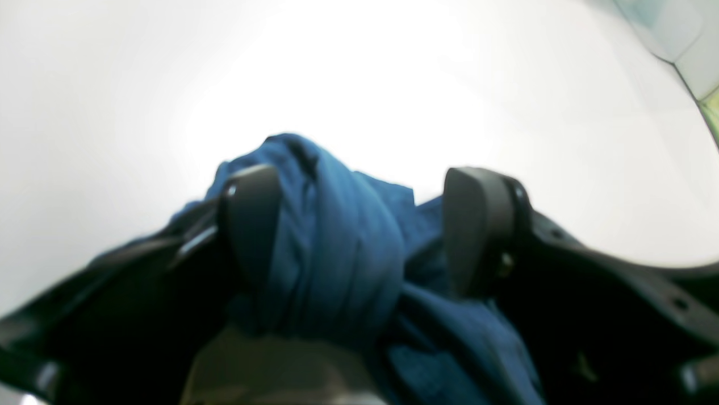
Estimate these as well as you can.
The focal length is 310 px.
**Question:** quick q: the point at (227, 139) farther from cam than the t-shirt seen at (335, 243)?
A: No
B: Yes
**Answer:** B: Yes

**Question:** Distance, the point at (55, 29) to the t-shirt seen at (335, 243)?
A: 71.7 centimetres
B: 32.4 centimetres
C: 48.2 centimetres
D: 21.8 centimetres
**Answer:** B: 32.4 centimetres

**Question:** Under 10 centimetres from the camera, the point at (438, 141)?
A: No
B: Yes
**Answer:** A: No

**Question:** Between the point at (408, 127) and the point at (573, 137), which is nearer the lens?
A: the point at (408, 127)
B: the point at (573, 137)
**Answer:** A: the point at (408, 127)

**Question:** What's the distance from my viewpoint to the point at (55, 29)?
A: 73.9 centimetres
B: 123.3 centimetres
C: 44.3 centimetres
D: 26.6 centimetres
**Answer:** D: 26.6 centimetres

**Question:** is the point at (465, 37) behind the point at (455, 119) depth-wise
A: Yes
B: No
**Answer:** A: Yes

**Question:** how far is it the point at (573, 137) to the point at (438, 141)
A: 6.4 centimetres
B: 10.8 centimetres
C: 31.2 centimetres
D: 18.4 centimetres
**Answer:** D: 18.4 centimetres

